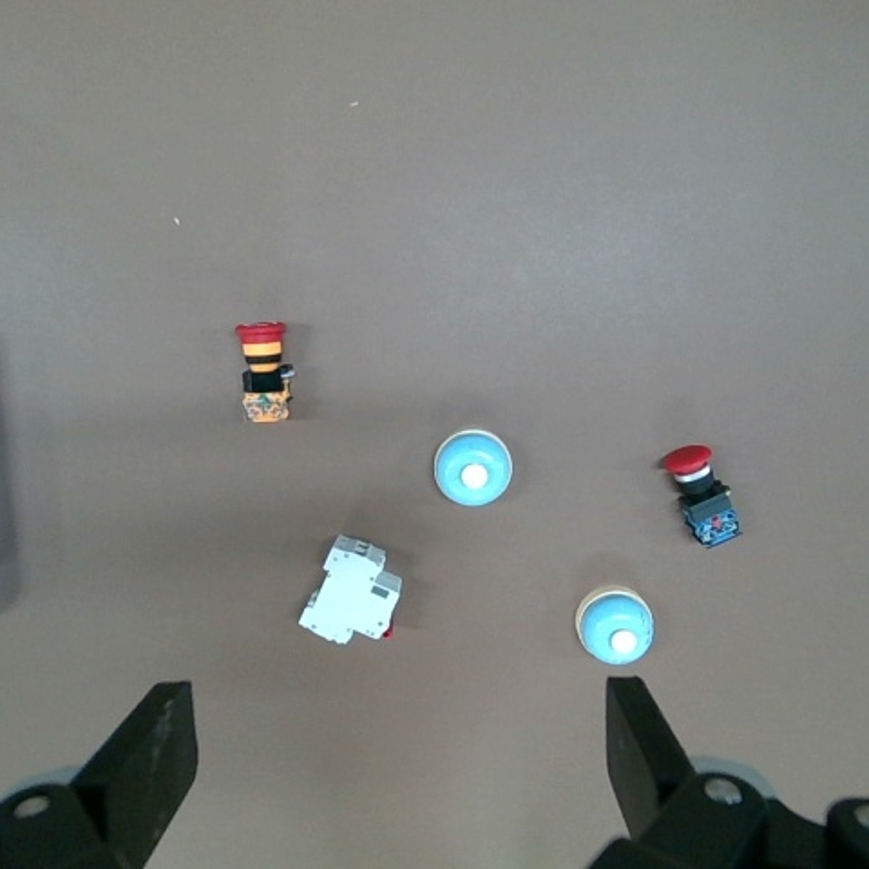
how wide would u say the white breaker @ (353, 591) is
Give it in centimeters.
6.2 centimeters
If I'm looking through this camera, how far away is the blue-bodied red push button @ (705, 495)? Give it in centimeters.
56.1 centimeters
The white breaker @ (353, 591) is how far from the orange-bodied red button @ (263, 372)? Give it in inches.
7.4 inches
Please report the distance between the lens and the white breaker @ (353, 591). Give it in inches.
22.3 inches
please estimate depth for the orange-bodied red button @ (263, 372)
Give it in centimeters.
54.4 centimeters
